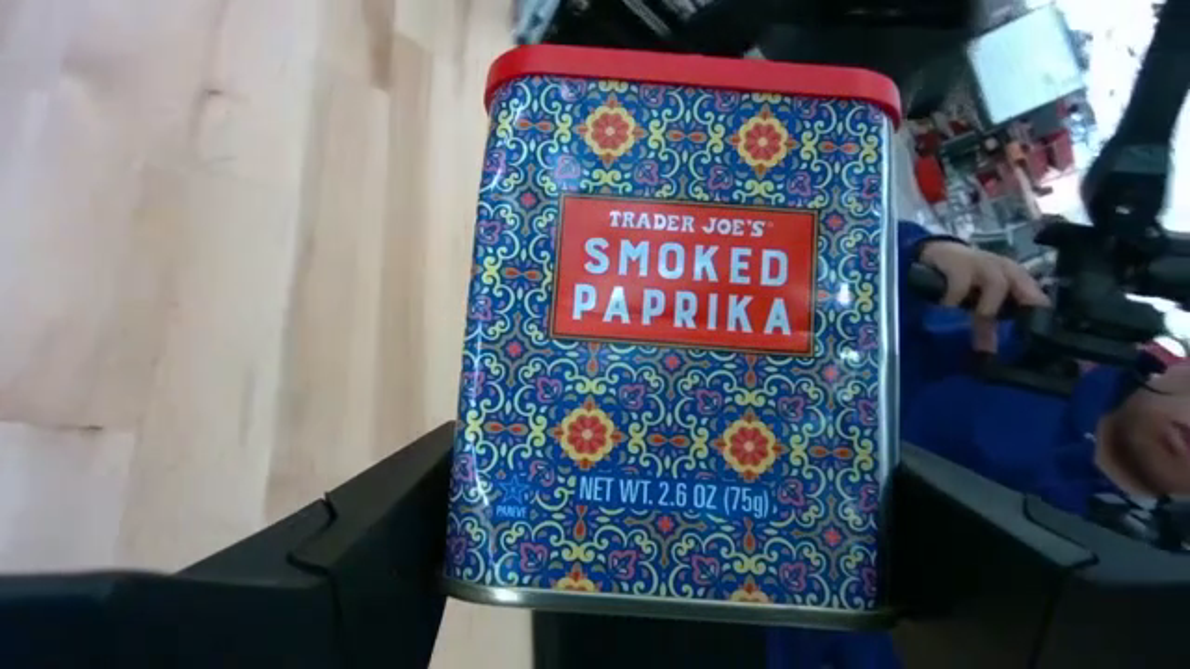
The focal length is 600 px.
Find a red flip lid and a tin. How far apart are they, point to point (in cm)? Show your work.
Red flip lid: pixel (750, 75), depth ≈ 8.6 cm
Tin: pixel (675, 437), depth ≈ 7.9 cm
Gap in the image plane ≈ 5.2 cm
Depth gap = 8.6 − 7.9 = 0.7 cm
Total distance = √(gap in the image plane² + depth gap²) = √(5.2² + 0.7²) = 5.2 cm
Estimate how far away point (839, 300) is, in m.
0.082
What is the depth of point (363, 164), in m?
0.318
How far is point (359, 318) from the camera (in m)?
0.293
